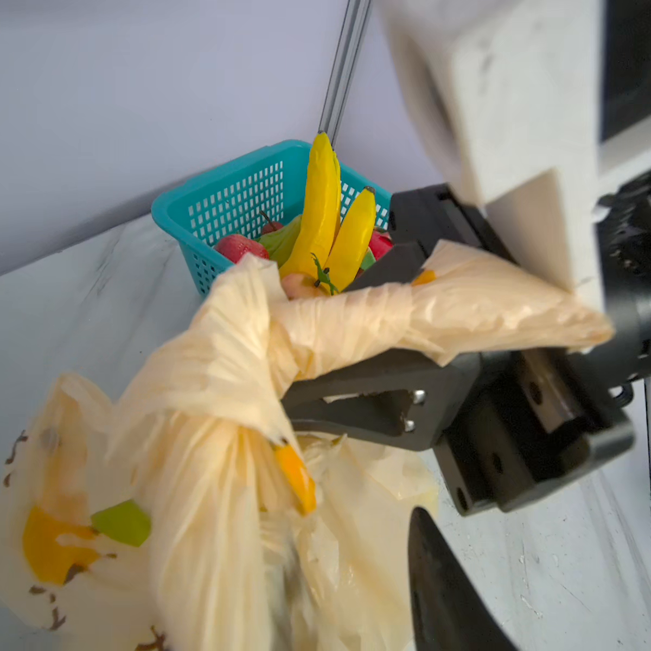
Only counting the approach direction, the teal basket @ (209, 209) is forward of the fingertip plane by 35.1 centimetres.
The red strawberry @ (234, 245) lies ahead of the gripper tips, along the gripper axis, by 30.6 centimetres.
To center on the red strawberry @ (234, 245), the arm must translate left.
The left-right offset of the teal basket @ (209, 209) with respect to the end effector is 14.5 centimetres to the left.
